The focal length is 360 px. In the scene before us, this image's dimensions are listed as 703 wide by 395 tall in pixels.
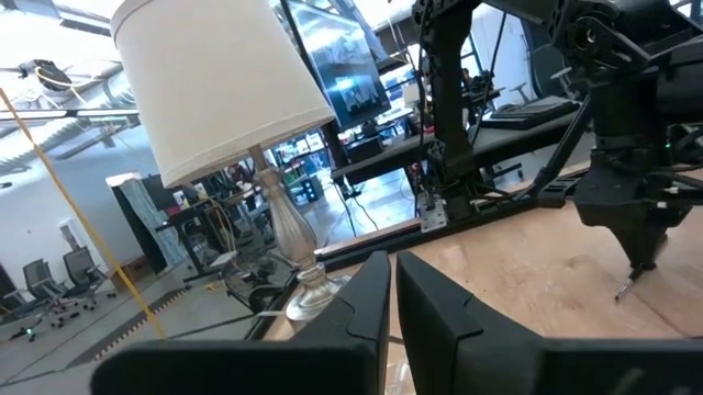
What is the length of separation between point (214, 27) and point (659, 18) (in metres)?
0.445

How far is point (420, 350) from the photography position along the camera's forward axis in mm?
81

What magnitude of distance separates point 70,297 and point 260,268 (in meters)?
4.381

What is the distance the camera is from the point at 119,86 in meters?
4.587

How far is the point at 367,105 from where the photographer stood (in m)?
1.358

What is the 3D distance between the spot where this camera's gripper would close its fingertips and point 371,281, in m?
0.027

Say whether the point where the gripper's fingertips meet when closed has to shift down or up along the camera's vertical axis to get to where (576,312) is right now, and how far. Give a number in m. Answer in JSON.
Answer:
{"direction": "down", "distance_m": 0.094}

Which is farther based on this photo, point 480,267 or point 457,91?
point 457,91

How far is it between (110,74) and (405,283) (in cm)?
564.2

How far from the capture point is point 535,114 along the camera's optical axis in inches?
39.88

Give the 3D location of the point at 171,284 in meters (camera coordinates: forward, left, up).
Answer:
(4.581, 2.361, -1.083)

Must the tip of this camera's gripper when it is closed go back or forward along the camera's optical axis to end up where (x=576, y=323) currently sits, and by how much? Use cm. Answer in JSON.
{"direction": "forward", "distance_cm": 23.5}

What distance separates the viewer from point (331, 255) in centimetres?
79.2

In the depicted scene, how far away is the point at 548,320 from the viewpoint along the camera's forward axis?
1.187ft

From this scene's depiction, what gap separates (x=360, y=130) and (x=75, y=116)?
4.733 metres

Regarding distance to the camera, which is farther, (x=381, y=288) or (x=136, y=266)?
(x=136, y=266)

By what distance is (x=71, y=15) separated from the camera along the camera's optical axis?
3104 millimetres

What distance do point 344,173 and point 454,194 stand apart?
21.95 inches

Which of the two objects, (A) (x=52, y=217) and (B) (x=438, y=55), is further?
(A) (x=52, y=217)

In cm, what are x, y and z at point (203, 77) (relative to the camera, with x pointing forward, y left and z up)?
(40.3, 17.2, 14.1)

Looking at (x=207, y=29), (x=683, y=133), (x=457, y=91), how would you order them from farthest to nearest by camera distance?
(x=457, y=91)
(x=207, y=29)
(x=683, y=133)

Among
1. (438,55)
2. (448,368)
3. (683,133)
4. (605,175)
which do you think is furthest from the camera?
(438,55)

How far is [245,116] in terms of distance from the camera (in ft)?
1.329

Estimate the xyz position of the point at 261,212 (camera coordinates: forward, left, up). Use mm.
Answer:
(4679, 1213, -147)

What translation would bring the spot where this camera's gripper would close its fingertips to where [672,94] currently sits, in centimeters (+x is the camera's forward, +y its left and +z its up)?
(18.1, -25.2, 10.7)

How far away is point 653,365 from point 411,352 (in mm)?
60

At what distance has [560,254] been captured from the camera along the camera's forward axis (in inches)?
18.47
